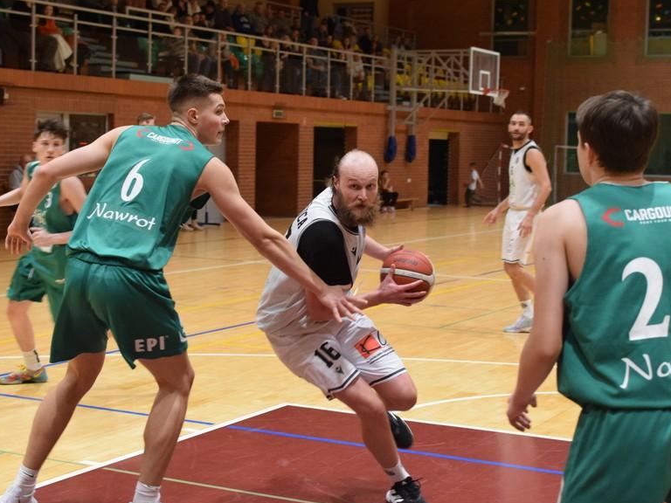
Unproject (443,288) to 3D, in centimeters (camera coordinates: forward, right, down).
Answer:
(1255, 132, 46)

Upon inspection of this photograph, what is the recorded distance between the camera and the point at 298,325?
4520 mm

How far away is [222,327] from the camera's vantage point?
31.4 feet

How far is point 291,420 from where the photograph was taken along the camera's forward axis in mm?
6068

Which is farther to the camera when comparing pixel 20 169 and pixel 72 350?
pixel 20 169

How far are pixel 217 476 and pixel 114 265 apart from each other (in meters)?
1.46

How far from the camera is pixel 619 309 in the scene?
2.58m

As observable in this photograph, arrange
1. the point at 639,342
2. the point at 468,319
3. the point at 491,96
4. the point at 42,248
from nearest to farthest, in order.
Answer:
the point at 639,342 → the point at 42,248 → the point at 468,319 → the point at 491,96

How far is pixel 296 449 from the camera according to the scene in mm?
5455

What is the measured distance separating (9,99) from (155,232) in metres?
14.1

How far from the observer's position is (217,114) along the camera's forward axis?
4.35 meters

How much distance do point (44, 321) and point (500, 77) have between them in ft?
84.4

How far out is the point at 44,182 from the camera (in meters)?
4.28

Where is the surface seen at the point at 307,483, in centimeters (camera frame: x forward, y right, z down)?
(489, -14, 111)

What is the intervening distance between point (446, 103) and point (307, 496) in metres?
26.6

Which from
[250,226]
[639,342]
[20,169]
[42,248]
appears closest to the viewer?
[639,342]

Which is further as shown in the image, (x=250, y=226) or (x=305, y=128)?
(x=305, y=128)

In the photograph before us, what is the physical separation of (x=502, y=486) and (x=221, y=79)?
697 inches

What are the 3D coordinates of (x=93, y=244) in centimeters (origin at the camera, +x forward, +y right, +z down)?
(409, -97, -3)

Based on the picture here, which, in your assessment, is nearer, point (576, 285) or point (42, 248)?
point (576, 285)

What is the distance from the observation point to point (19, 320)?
22.9ft

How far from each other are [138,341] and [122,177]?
0.66m

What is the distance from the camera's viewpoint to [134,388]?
23.1 ft
